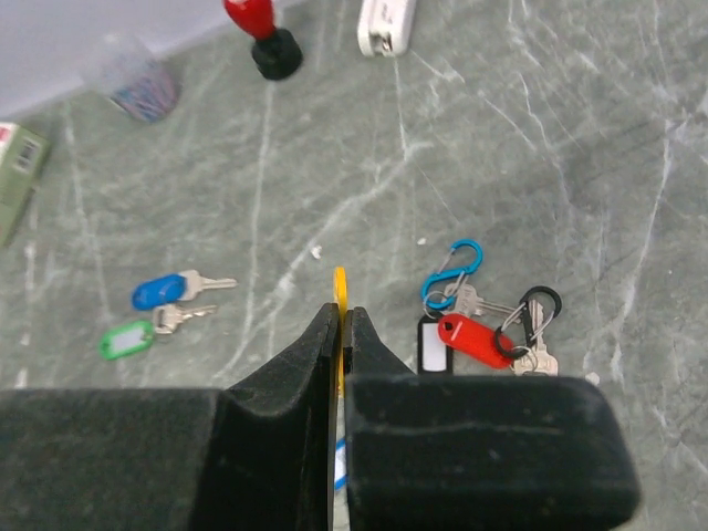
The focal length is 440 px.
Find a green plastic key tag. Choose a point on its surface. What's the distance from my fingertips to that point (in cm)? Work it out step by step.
Where the fingertips would meet: pixel (353, 311), depth ≈ 14.9 cm
Green plastic key tag: pixel (126, 340), depth ≈ 33.0 cm
Ahead = object depth - fingertip depth = 33.0 - 14.9 = 18.1 cm
Right of the fingertips ≈ -17.7 cm
Down from the fingertips ≈ 4.3 cm
Straight-line distance = sqrt(ahead^2 + right^2 + down^2) = sqrt(18.1^2 + (-17.7)^2 + 4.3^2) = 25.7 cm
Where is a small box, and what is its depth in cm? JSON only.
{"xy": [23, 148], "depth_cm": 40.0}
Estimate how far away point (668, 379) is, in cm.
24.0
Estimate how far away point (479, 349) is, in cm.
26.2
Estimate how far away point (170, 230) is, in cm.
35.7
